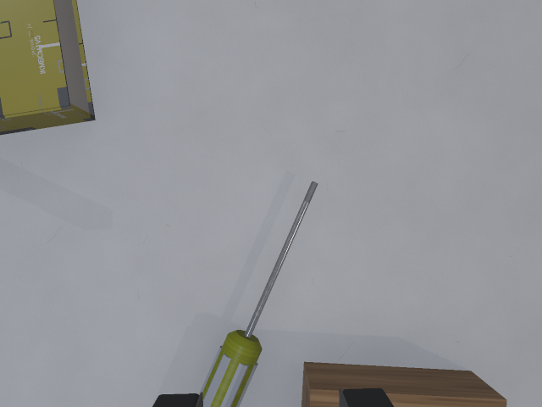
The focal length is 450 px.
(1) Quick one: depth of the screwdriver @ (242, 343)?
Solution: Roughly 20.0 cm
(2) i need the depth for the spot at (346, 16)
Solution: Roughly 21.9 cm
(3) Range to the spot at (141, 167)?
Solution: Roughly 21.7 cm
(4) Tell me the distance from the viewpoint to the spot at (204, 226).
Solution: Roughly 21.7 cm
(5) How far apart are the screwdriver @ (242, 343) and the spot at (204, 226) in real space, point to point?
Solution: Roughly 5.8 cm
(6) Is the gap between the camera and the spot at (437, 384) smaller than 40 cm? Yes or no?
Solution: Yes
